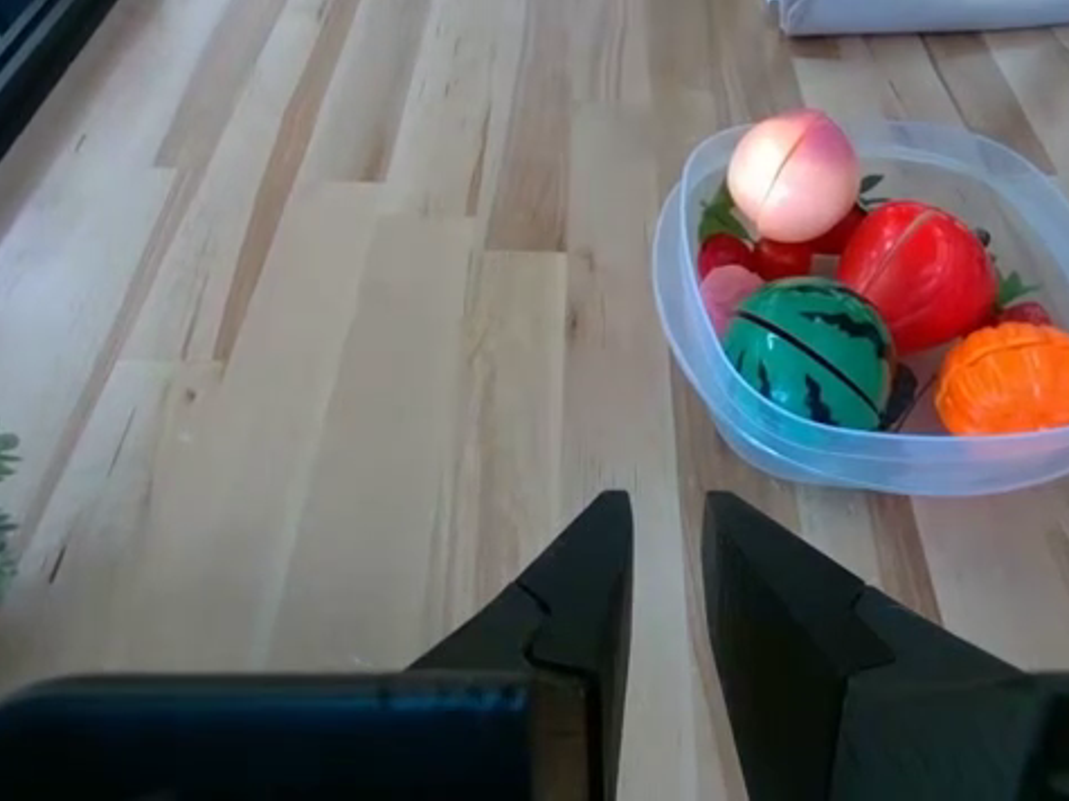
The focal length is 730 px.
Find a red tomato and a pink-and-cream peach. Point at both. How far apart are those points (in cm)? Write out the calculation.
Red tomato: pixel (917, 268), depth ≈ 25.3 cm
Pink-and-cream peach: pixel (793, 176), depth ≈ 28.5 cm
Gap in the image plane ≈ 5.5 cm
Depth gap = 28.5 − 25.3 = 3.2 cm
Straight-line distance = √(gap in the image plane² + depth gap²) = √(5.5² + 3.2²) = 6.4 cm
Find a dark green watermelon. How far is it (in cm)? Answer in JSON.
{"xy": [811, 356], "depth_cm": 23.7}
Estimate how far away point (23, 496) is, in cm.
25.2
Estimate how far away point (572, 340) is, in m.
0.305
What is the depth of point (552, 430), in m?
0.281
